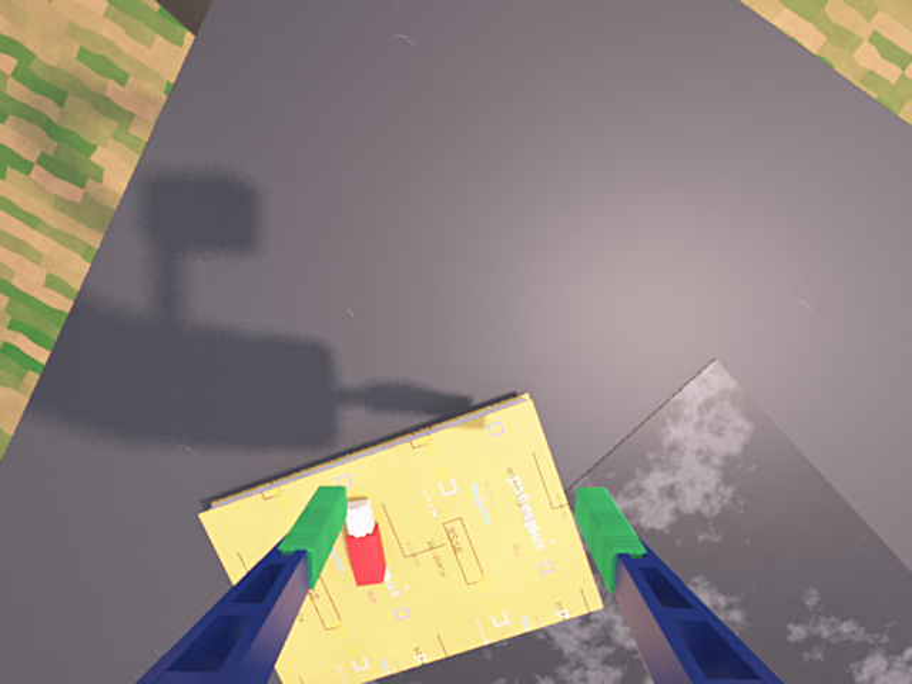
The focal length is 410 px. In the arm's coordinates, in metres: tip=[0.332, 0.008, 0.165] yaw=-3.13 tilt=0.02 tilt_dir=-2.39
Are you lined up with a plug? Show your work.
Plug: at (365, 545)
Where the gripper would land: (459, 427)
Offset right in the image ~ -0.048 m
Offset up in the image ~ -0.059 m
Image right, in the arm's axes = (cos(yaw), sin(yaw)) = (cos(-3.13), sin(-3.13)) = (-1.000, -0.012)
Image up, in the arm's axes = (-sin(yaw), cos(yaw)) = (0.012, -1.000)
Move = offset right * image right + offset up * image up = -0.048 * (-1.000, -0.012) + (-0.059) * (0.012, -1.000) = (0.047, 0.060) m
Goal = tip + move = (0.332, 0.008) + (0.047, 0.060) = (0.379, 0.068) m
Length of the move = sqrt(0.047**2 + 0.060**2) = 0.076 m
Lined up (within 0.02 m)? 0.076 >= 0.02, so no
